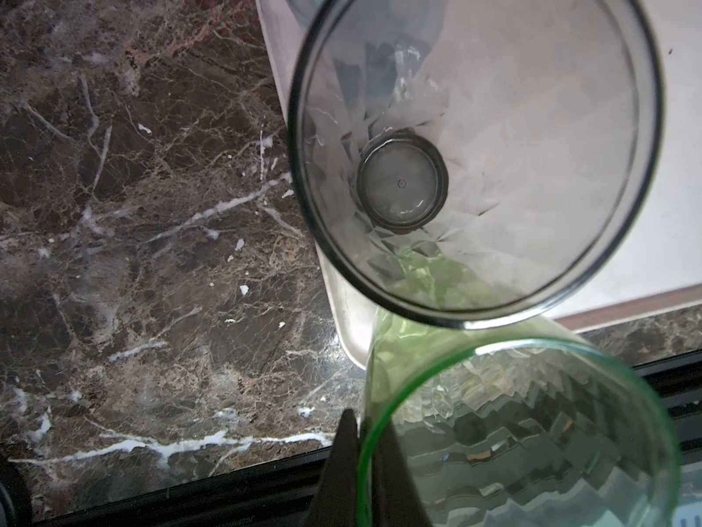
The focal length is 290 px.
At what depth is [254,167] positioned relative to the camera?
0.208 metres

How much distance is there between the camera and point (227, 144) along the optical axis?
8.11 inches

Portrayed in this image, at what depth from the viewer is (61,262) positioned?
22.6 centimetres

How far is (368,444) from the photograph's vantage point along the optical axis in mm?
76

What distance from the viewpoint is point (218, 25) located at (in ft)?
0.636

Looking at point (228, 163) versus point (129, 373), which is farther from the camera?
point (129, 373)

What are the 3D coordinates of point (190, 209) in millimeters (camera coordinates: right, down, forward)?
(-114, -36, 215)

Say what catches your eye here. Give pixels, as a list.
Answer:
- smoky glass [476,159]

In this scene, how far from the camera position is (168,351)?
0.233m

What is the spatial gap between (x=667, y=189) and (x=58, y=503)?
518 mm

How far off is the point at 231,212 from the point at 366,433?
178 mm

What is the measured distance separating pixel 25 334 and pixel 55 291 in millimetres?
42

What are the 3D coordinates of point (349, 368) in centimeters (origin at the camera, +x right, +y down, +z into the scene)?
(-0.1, 7.5, 22.9)

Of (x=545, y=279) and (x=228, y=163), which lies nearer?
(x=545, y=279)

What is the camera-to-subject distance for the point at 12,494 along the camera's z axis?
25.1cm

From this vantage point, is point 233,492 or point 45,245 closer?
point 45,245

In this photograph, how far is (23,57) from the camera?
0.668ft

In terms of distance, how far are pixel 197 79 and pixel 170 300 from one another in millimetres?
147
